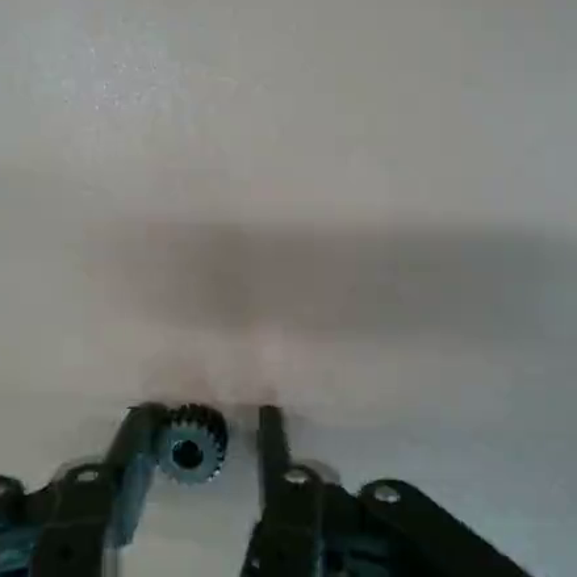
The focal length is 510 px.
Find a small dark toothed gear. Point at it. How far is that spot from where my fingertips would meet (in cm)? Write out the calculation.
Where the fingertips would meet: pixel (205, 434), depth ≈ 15.6 cm
Small dark toothed gear: pixel (193, 435), depth ≈ 14.3 cm
Ahead = object depth − fingertip depth = 14.3 − 15.6 = -1.3 cm
Right of the fingertips ≈ -0.3 cm
Down from the fingertips ≈ -0.4 cm
Straight-line distance = √(ahead² + right² + down²) = √((-1.3)² + (-0.3)² + (-0.4)²) = 1.4 cm
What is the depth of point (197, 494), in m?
0.165
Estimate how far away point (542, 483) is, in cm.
15.5
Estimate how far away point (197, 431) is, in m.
0.143
